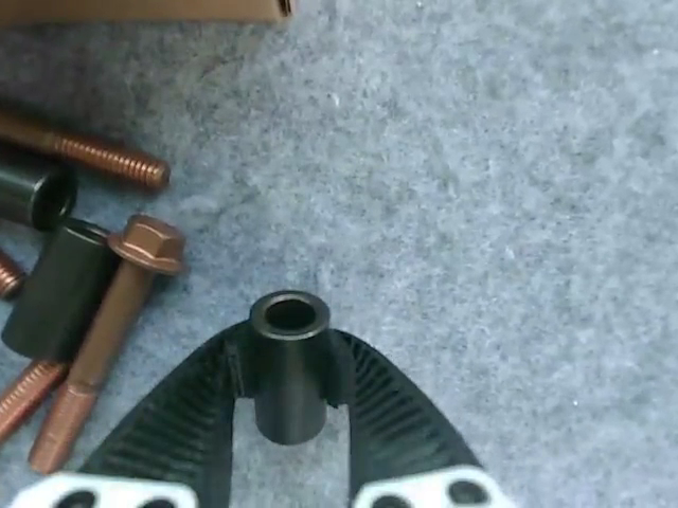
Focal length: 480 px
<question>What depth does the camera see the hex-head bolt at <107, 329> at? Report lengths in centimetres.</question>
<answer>12 centimetres</answer>
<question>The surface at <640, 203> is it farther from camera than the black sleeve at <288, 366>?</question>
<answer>Yes</answer>
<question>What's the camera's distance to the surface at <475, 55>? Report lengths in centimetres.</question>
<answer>13 centimetres</answer>
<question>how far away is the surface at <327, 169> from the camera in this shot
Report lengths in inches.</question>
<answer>5 inches</answer>
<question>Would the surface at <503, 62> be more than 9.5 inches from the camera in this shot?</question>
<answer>No</answer>
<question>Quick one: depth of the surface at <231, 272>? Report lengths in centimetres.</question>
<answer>13 centimetres</answer>
